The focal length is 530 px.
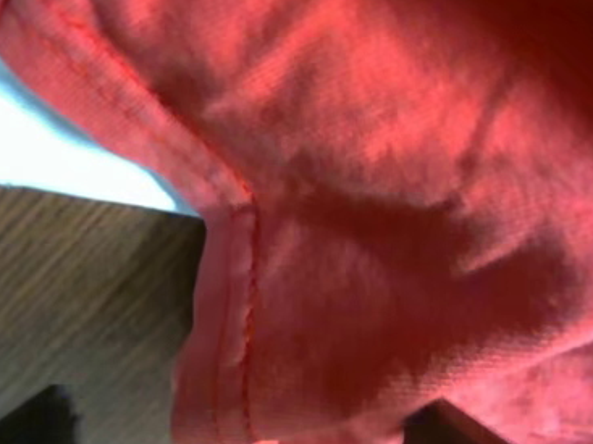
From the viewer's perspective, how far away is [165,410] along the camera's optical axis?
117 millimetres

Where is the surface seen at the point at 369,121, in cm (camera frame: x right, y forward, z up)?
(1.2, 9.3, 1.7)

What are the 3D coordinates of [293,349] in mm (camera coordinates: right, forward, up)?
(-1, 95, -23)

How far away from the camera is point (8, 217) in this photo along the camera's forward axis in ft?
0.322

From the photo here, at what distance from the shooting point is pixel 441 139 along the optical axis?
0.309 ft

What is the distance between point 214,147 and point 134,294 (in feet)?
0.124

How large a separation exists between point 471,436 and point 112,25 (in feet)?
0.272

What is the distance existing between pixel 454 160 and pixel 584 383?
57 millimetres

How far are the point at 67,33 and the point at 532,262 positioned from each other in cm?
8.6

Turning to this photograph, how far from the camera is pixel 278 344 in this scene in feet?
0.313

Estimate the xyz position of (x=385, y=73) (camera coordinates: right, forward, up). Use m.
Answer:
(0.015, 0.093, 0.026)

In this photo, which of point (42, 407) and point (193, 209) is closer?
point (42, 407)

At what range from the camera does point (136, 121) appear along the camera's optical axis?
9.2 cm

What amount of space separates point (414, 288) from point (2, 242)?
0.079m

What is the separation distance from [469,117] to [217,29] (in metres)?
0.046

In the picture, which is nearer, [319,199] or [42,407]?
[42,407]

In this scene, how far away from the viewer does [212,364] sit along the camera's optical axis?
0.095 metres

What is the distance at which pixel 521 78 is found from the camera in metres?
0.096

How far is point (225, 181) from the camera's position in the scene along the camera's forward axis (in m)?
0.100

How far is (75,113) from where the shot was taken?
0.088 meters

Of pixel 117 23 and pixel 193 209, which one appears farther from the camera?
pixel 193 209
